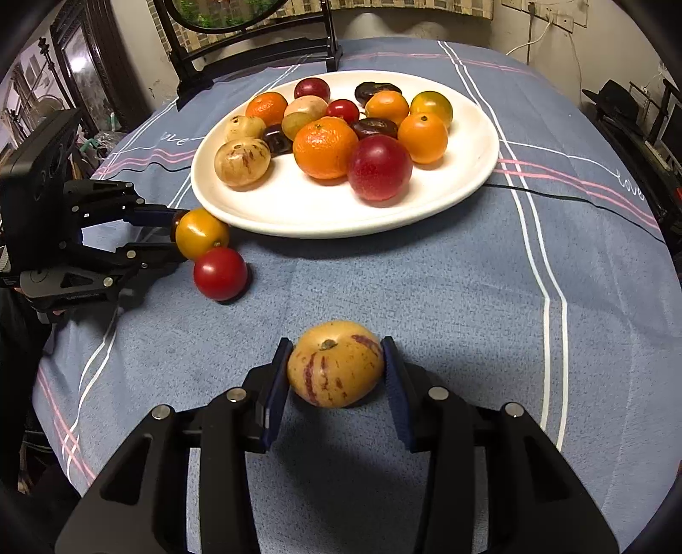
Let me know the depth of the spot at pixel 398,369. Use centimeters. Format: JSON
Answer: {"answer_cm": 9.2}
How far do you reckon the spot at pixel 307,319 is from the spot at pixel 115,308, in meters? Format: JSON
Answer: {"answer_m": 0.176}
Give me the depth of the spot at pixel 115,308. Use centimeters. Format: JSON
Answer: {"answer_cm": 16.2}
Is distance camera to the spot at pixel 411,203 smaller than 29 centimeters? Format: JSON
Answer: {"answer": true}
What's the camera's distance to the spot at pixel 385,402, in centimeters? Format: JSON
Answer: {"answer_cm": 11.0}
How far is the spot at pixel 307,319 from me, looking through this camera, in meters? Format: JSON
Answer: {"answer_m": 0.135}
